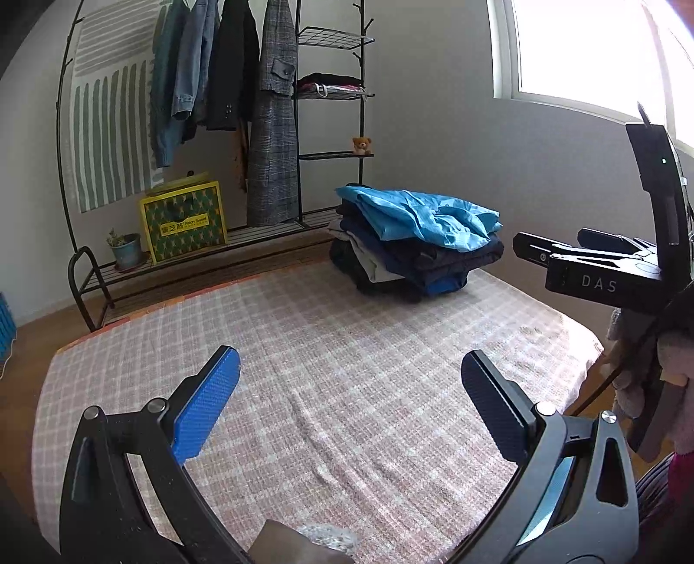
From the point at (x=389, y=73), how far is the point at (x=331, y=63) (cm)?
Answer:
About 39.3 cm.
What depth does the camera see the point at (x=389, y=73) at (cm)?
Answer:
About 134.8 cm.
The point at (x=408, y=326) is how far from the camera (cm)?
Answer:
About 47.8 cm.
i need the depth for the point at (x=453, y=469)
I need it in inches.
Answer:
About 9.3 in.
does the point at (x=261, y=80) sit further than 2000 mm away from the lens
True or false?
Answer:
False.
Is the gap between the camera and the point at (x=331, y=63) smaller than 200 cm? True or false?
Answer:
True.
